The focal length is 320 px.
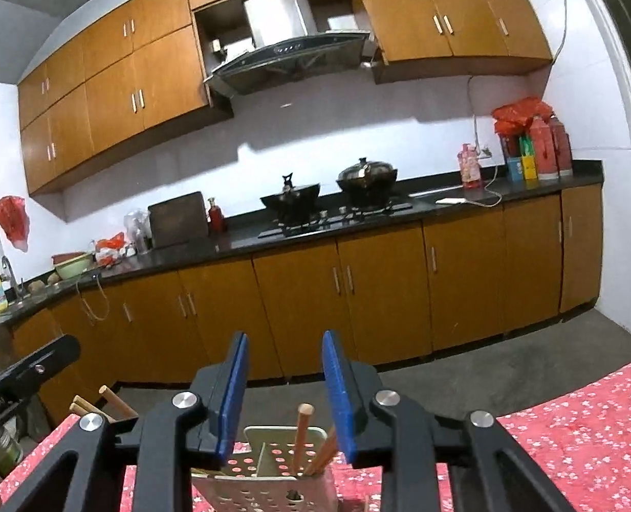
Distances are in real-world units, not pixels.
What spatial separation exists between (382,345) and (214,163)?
1.424 m

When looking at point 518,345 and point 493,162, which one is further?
point 493,162

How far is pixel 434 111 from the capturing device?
5.472ft

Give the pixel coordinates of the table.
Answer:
(619, 439)

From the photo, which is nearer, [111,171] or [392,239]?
[392,239]

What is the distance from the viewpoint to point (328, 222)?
55.76 inches

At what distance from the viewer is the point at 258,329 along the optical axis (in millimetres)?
1448

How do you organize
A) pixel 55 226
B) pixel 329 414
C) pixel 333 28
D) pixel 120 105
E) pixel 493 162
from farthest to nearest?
pixel 55 226 → pixel 493 162 → pixel 333 28 → pixel 120 105 → pixel 329 414

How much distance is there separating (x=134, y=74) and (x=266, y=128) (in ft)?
2.837

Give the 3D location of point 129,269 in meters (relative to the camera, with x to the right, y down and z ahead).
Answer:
(-0.988, 0.071, 1.480)

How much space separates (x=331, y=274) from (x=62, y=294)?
1491mm

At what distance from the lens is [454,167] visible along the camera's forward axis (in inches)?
68.41

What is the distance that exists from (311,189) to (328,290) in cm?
48.8

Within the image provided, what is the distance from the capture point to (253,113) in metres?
1.742

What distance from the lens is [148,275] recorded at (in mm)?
1412

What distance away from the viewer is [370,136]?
1.733 meters

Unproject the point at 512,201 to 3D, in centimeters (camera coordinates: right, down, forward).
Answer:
(89.8, -24.8, 122.1)

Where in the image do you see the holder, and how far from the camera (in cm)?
(281, 495), 21.6 cm

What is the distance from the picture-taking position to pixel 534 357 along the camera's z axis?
3.956 ft
